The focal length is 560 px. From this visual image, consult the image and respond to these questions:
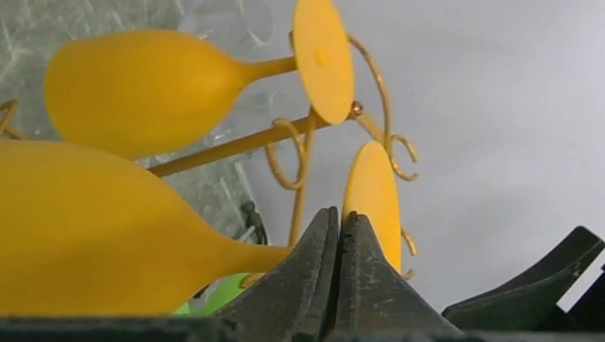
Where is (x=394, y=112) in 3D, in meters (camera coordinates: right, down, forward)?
(0.123, -0.077, 0.733)

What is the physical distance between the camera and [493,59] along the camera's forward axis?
2.154 ft

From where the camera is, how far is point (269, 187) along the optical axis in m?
0.83

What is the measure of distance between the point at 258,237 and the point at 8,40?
15.23 inches

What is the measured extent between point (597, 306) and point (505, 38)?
1.323 ft

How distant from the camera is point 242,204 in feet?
2.58

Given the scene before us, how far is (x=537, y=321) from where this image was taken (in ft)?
1.08

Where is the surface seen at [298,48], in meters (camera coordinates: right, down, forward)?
(-0.001, -0.062, 0.285)

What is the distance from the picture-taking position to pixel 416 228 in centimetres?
77.2

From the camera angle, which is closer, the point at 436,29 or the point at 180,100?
the point at 180,100

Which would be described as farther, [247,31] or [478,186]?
[478,186]

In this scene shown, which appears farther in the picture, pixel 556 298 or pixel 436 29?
pixel 436 29

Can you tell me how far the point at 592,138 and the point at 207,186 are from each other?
47.9 centimetres

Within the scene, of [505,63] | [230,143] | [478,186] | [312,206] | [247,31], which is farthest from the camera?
[312,206]

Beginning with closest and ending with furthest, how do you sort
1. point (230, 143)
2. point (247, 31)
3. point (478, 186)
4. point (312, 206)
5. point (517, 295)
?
point (517, 295) < point (230, 143) < point (247, 31) < point (478, 186) < point (312, 206)

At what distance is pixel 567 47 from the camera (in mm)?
617

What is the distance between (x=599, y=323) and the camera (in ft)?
1.05

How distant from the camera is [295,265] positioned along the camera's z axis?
0.339 feet

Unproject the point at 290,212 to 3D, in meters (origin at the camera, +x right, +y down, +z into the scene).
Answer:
(-0.014, 0.061, 0.836)

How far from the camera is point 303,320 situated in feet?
0.26

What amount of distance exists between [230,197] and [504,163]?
1.184 feet

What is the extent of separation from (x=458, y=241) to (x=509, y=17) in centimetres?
30.3

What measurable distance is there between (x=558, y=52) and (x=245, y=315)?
2.107 ft
